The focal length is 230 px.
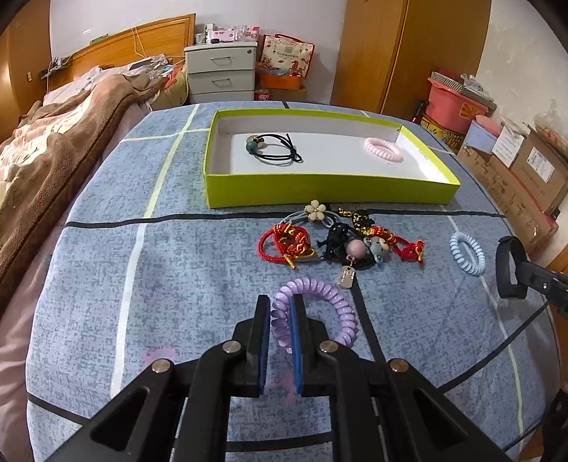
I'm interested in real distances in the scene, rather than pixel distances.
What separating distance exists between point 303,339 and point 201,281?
3.39 inches

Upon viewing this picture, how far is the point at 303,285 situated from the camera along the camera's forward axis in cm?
14.2

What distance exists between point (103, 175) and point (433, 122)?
1.229 metres

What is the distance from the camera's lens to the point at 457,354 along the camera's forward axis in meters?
0.115

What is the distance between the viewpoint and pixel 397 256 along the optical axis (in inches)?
6.74

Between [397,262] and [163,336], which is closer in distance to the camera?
[163,336]

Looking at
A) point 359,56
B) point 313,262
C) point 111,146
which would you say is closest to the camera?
point 313,262

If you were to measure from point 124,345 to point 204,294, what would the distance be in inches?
2.53

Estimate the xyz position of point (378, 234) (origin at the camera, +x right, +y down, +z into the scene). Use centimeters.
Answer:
(7.4, 0.2, 16.9)

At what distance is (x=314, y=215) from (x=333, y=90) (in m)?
1.779

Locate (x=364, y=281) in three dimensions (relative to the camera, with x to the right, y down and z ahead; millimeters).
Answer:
(57, 35, 153)

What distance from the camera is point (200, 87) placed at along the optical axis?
3.504 ft

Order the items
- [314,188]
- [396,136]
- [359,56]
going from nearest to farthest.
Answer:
[314,188], [396,136], [359,56]

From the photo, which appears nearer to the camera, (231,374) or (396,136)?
(231,374)

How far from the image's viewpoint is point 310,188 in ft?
0.604

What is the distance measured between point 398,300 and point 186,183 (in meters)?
0.207

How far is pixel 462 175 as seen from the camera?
298mm

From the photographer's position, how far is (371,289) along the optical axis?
149 millimetres

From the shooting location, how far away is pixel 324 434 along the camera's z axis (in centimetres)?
8.4

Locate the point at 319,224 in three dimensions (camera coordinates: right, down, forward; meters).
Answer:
(0.028, -0.006, 0.185)

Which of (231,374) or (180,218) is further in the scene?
(180,218)

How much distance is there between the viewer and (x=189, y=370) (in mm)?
65

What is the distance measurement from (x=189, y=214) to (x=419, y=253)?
0.187 m
